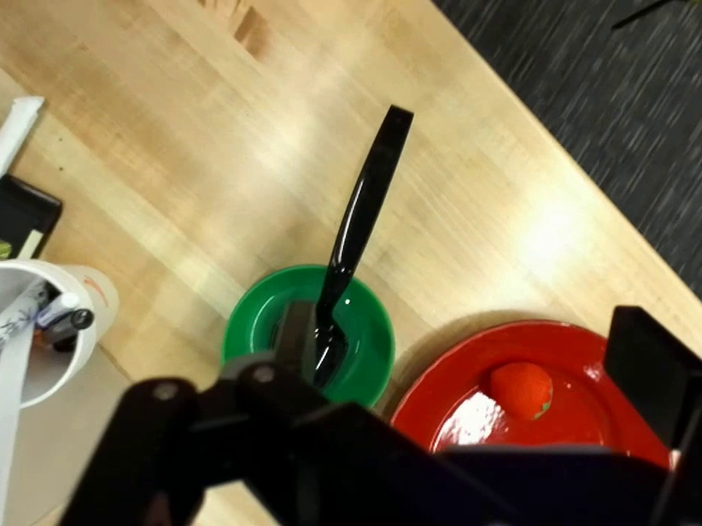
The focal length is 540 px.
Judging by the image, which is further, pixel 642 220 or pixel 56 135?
pixel 642 220

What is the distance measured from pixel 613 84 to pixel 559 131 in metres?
0.20

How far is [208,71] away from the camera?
1.328 ft

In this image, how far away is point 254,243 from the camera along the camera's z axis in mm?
417

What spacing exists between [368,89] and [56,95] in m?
0.23

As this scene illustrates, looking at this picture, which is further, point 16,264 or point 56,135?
point 56,135

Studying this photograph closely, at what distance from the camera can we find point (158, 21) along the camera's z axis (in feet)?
1.31

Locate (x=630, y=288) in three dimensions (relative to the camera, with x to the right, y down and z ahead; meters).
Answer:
(0.242, 0.022, 0.458)

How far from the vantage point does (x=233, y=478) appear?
114mm

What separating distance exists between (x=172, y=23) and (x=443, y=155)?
227mm

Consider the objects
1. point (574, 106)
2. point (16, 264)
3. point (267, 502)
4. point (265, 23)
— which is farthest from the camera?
point (574, 106)

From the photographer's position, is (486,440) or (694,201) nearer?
(486,440)

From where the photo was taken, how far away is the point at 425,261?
1.426ft

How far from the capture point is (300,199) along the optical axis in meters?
0.42

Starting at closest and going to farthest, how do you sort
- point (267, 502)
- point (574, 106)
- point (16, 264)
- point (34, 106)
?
point (267, 502) < point (16, 264) < point (34, 106) < point (574, 106)

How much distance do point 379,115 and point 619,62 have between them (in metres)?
1.35

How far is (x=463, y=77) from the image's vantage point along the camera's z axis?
1.402 ft

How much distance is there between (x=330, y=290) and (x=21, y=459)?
262 mm

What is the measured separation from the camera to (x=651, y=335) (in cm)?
13.6

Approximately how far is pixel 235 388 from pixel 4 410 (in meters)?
0.23

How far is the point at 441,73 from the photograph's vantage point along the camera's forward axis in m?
0.42

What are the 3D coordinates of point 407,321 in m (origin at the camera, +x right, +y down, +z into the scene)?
(0.046, 0.048, 0.436)

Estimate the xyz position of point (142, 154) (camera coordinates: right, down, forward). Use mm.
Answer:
(-154, -81, 403)
